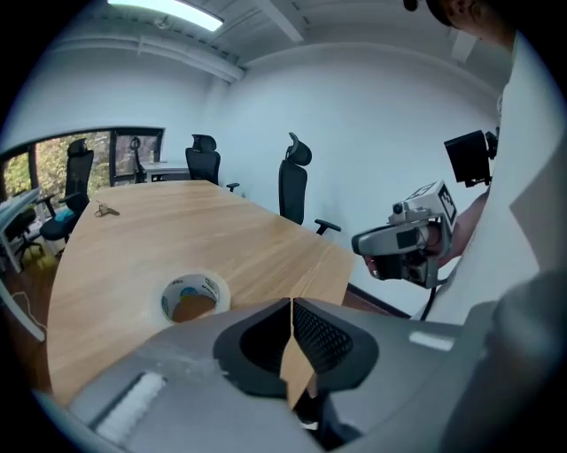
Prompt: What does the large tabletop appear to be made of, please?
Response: Wood or wood laminate

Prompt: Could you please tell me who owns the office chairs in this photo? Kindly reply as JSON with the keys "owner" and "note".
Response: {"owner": null, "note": "The photo doesn't show who owns the chairs."}

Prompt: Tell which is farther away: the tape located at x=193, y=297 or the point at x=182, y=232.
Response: point at x=182, y=232

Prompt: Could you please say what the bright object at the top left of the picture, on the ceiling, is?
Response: A ceiling light

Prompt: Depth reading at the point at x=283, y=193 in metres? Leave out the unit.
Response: 0.701

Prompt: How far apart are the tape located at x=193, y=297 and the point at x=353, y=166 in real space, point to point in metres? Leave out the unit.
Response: 1.324

